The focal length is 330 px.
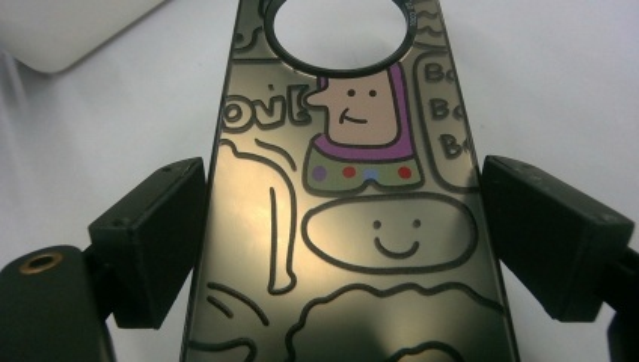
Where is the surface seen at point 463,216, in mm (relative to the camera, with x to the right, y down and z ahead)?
(35, 8, 78)

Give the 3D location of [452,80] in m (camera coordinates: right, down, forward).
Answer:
(0.040, -0.030, 0.096)

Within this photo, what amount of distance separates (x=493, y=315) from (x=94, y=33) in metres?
0.281

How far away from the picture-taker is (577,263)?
0.062 m

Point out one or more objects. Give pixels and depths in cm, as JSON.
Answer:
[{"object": "case", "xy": [354, 227], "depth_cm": 7.7}]

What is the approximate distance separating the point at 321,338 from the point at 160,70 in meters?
0.208

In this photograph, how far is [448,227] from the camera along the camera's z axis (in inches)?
3.01

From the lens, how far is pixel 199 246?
81mm

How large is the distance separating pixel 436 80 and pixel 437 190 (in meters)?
0.036

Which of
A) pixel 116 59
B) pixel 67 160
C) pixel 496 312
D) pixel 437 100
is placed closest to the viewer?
pixel 496 312

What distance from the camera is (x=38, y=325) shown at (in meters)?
0.045

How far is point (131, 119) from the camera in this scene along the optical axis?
199mm

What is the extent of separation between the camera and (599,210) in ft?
0.206

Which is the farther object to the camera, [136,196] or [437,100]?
[437,100]

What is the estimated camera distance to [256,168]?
0.087m

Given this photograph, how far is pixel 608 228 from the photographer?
59 mm

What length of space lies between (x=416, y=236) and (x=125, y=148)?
0.591ft

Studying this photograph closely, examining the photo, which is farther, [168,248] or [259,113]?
[259,113]
